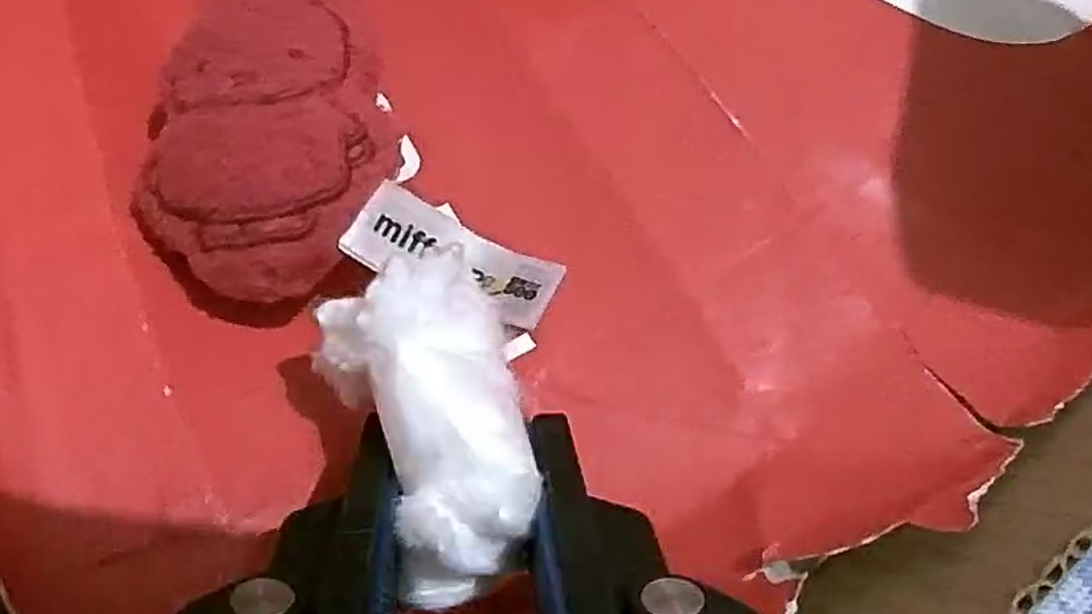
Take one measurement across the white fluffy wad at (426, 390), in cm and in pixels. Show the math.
Real size ≈ 4.4 cm
Endpoints: (380, 272), (499, 575)
Size in the image = √((499 − 380)² + (575 − 272)²) = 326 px
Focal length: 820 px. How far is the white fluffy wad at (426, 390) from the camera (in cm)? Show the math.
Distance = focal length × real size ÷ size in the image = 820 × 4.4 ÷ 326 = 11.1 cm
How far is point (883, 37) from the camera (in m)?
0.158
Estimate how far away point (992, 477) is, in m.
0.101
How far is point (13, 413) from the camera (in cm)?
11.0
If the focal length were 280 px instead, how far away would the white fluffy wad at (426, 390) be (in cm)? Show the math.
Distance = focal length × real size ÷ size in the image = 280 × 4.4 ÷ 326 = 3.8 cm
